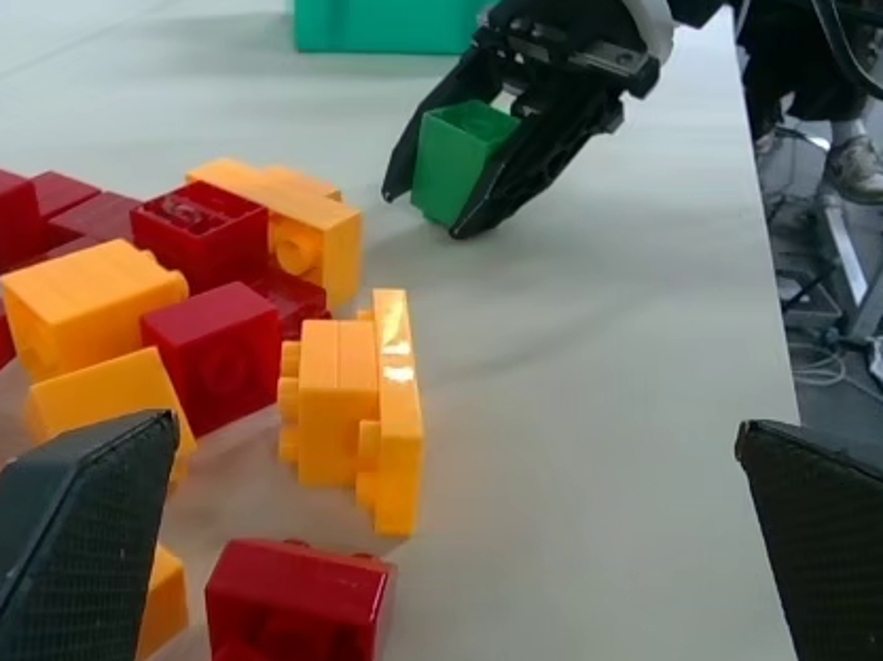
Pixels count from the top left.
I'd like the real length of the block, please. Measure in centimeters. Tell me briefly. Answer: around 4.7 cm
